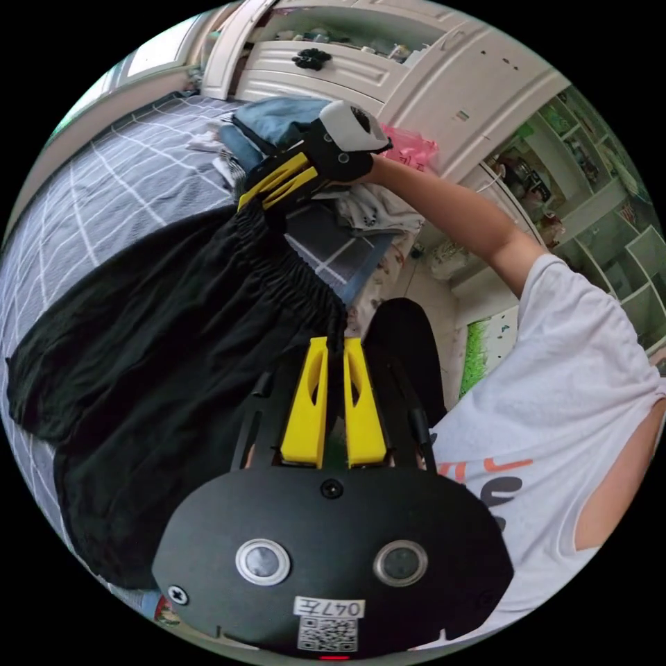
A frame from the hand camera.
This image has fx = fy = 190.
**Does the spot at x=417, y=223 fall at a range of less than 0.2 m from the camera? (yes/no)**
no

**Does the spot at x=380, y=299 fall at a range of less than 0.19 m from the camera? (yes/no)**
no

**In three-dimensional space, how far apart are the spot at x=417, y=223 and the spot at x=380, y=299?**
0.257 m

